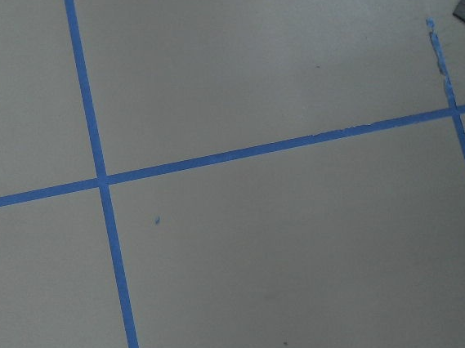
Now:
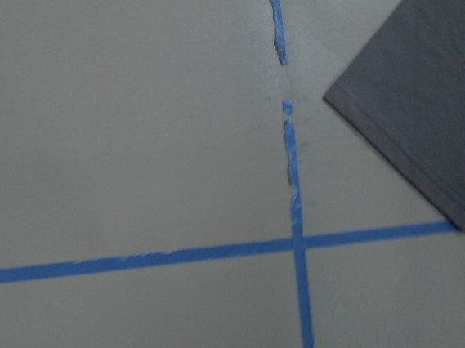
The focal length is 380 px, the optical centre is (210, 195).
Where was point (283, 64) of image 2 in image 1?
out of view
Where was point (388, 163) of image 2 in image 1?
out of view
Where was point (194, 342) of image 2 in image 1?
[395, 182]
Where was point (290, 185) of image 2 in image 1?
[441, 72]
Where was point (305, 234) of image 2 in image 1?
[458, 104]
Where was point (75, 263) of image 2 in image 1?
[310, 137]
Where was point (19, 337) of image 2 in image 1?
[285, 186]
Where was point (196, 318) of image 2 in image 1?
[393, 166]
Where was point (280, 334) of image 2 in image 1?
[452, 172]
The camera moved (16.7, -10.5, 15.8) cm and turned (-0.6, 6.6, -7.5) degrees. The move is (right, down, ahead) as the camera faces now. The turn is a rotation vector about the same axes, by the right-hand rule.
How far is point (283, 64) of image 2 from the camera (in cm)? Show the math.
In image 1: out of view, so can't triangulate
Estimated depth ~ 31.4 cm
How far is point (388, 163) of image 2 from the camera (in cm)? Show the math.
In image 1: out of view, so can't triangulate
Estimated depth ~ 32.5 cm
